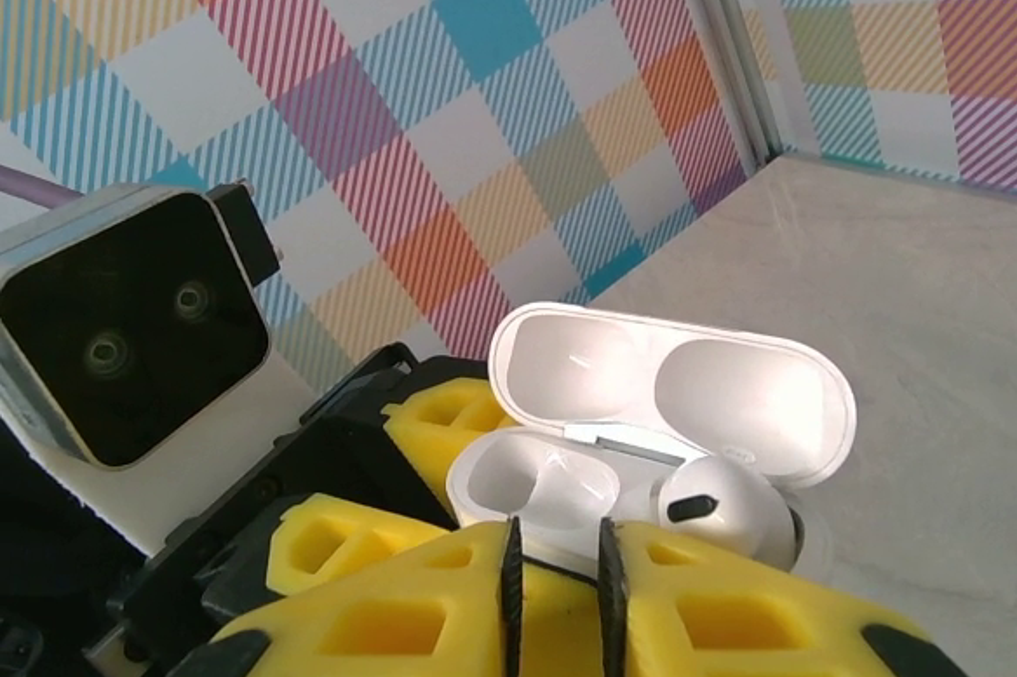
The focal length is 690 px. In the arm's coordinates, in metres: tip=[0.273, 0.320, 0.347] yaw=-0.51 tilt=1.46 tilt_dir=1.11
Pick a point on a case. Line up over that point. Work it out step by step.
Case: at (575, 479)
Where the gripper would land: (575, 578)
Offset right in the image ≈ 0.001 m
Offset up in the image ≈ 0.017 m
Image right, in the arm's axes = (cos(yaw), sin(yaw)) = (cos(-0.51), sin(-0.51)) = (0.873, -0.488)
Image up, in the arm's axes = (-sin(yaw), cos(yaw)) = (0.488, 0.873)
Move = offset right × image right + offset up × image up = 0.001 × (0.873, -0.488) + 0.017 × (0.488, 0.873) = (0.009, 0.014) m
New position = tip + move = (0.273, 0.320) + (0.009, 0.014) = (0.282, 0.334) m
Length of the move = √(0.009² + 0.014²) = 0.017 m
Lined up before the move (within 0.02 m)? 0.017 < 0.02, so yes
